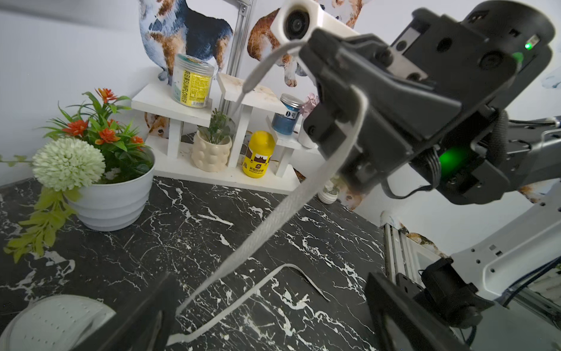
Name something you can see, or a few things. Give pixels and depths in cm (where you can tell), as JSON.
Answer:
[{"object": "white flower pot", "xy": [113, 200], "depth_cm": 28.6}, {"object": "white lace", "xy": [271, 225]}]

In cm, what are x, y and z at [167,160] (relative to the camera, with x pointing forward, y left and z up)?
(50.6, 29.6, 3.8)

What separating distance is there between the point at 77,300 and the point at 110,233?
0.438 ft

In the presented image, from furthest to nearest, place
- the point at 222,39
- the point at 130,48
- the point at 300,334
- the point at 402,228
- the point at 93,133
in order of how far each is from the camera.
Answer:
the point at 402,228 > the point at 222,39 > the point at 130,48 > the point at 300,334 > the point at 93,133

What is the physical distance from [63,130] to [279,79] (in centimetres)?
58.9

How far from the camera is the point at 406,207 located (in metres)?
0.69

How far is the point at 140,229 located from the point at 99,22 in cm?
37.4

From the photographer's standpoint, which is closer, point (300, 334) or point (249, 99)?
point (300, 334)

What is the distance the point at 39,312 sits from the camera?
0.21m

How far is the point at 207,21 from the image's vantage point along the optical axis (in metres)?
0.56

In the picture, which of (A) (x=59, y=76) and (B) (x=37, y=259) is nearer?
(B) (x=37, y=259)

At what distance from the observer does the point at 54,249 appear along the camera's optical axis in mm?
285

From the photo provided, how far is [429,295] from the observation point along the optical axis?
1.383 ft

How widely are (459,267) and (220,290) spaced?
17.07 inches

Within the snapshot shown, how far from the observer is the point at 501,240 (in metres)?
0.35

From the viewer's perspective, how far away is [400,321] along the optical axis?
7.6 centimetres

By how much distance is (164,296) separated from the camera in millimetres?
86

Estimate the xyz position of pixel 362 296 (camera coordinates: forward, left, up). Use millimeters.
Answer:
(443, -175, -242)
